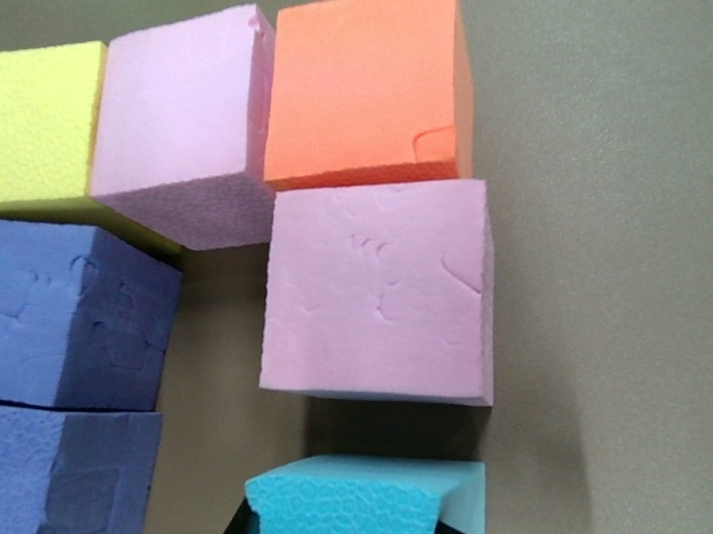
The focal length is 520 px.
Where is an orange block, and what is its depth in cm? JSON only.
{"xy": [372, 106], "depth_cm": 15.1}
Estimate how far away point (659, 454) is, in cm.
16.9
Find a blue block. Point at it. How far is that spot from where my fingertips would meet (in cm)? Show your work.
Where the fingertips would meet: at (354, 508), depth: about 16.4 cm
Blue block: at (68, 311), depth: about 16.5 cm
Ahead = object depth - fingertip depth = 16.5 - 16.4 = 0.1 cm
Right of the fingertips: about -9.3 cm
Down from the fingertips: about -6.3 cm
Total distance = sqrt(ahead^2 + right^2 + down^2) = sqrt(0.1^2 + (-9.3)^2 + (-6.3)^2) = 11.2 cm
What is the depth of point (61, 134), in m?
0.175
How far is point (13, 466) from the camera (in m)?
0.156
